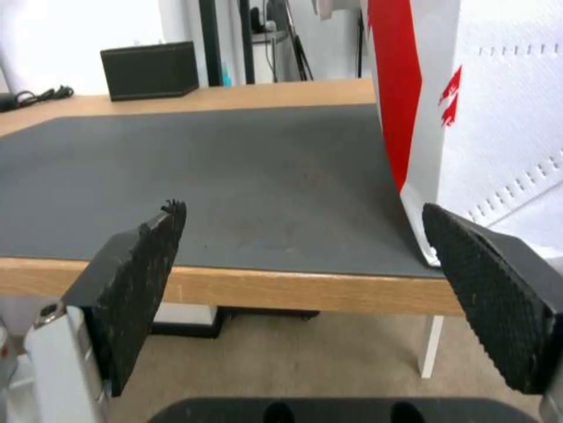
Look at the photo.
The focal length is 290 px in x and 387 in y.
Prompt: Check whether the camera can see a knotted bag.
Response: no

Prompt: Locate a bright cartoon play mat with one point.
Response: no bright cartoon play mat in view

Prompt: Point to the bag.
Response: x=504, y=118

Prompt: Depth estimate for the spot at x=253, y=333, please.
Response: approx. 1216 mm

Prompt: Give the pixel coordinates of the mat.
Response: x=235, y=171

Prompt: Please tell me the depth of the spot at x=182, y=318 as seen from the camera.
Response: approx. 1208 mm

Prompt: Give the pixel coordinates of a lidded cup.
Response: not in the image

